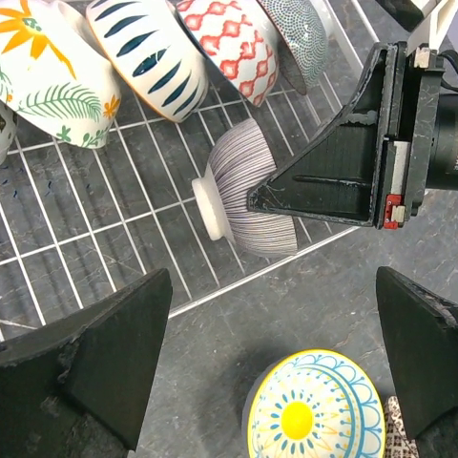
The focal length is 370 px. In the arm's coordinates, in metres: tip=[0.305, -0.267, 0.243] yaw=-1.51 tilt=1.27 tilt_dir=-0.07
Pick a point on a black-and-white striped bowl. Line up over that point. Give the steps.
Black-and-white striped bowl: at (240, 159)
Spot straight below the gripper: (184, 330)
Gap right in the picture ≈ 0.006 m
Gap up in the picture ≈ 0.095 m
Picture right, in the arm's axes = (cos(yaw), sin(yaw)) = (cos(-1.51), sin(-1.51)) = (0.061, -0.998)
Picture up, in the arm's axes = (-sin(yaw), cos(yaw)) = (0.998, 0.061)
Move = gap right * picture right + gap up * picture up = 0.006 * (0.061, -0.998) + 0.095 * (0.998, 0.061) = (0.095, 0.000) m
Goal = tip + move = (0.305, -0.267) + (0.095, 0.000) = (0.400, -0.267) m
Length of the move = sqrt(0.095^2 + 0.000^2) = 0.095 m
Lined up to begin with (within 0.02 m)? 0.095 >= 0.02, so no
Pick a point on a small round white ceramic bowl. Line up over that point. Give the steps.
Small round white ceramic bowl: at (33, 52)
Spot straight below the gripper: (184, 330)
Gap right in the picture ≈ -0.128 m
Gap up in the picture ≈ 0.153 m
Picture right, in the arm's axes = (cos(yaw), sin(yaw)) = (cos(-1.51), sin(-1.51)) = (0.061, -0.998)
Picture up, in the arm's axes = (-sin(yaw), cos(yaw)) = (0.998, 0.061)
Move = gap right * picture right + gap up * picture up = -0.128 * (0.061, -0.998) + 0.153 * (0.998, 0.061) = (0.145, 0.137) m
Goal = tip + move = (0.305, -0.267) + (0.145, 0.137) = (0.450, -0.130) m
Length of the move = sqrt(0.145^2 + 0.137^2) = 0.199 m
Lined up to begin with (within 0.02 m)? 0.199 >= 0.02, so no
